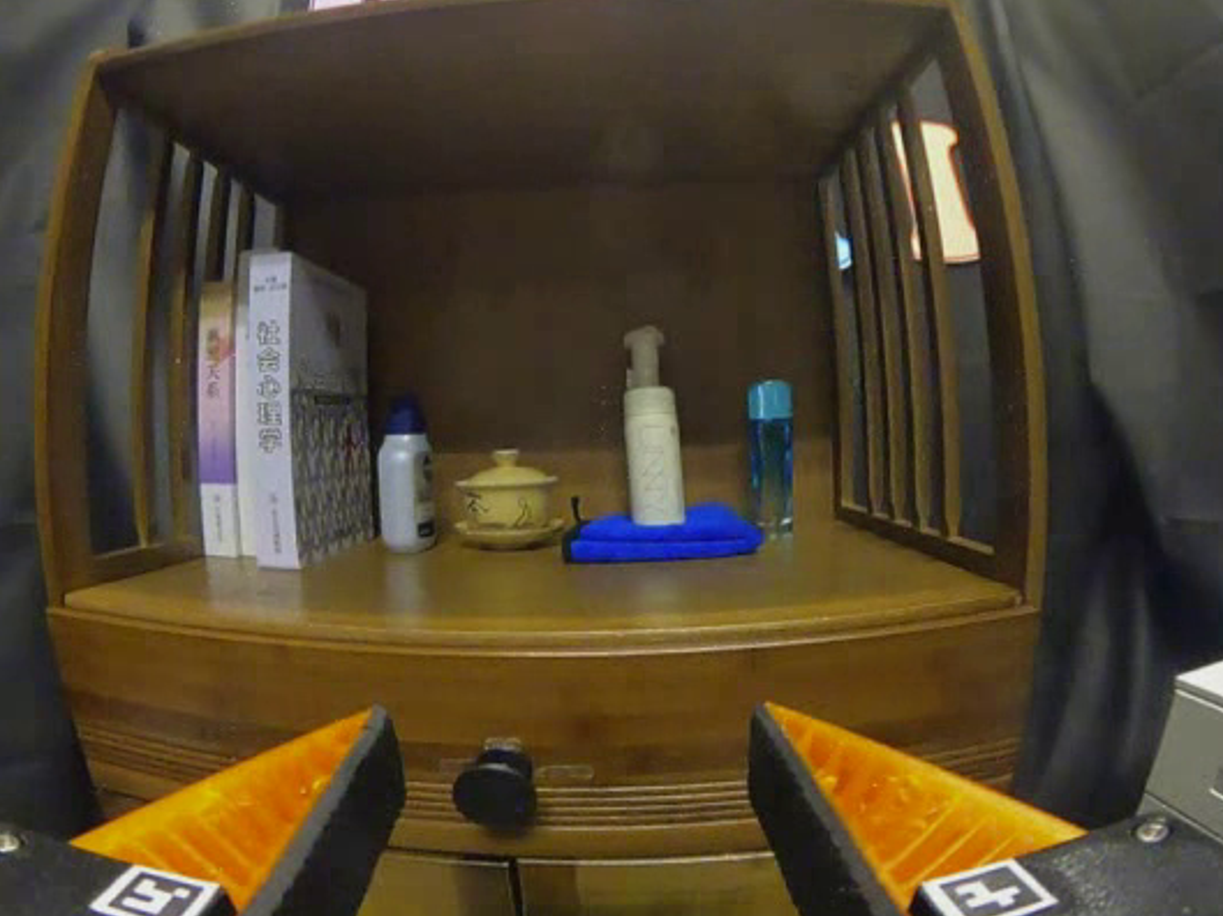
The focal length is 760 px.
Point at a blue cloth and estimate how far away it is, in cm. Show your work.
Pixel: (710, 537)
Edge pixels: (566, 541), (755, 526)
Size in pixels = √((755 - 566)² + (541 - 526)²) = 190 px
Real size ≈ 13.4 cm
Distance from the camera = focal length · real size / size in pixels = 760 · 13.4 / 190 = 53.6 cm
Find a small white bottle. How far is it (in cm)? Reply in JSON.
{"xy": [650, 405], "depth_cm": 60.9}
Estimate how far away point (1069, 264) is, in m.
1.142
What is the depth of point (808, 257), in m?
0.691
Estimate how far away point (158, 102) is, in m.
0.441
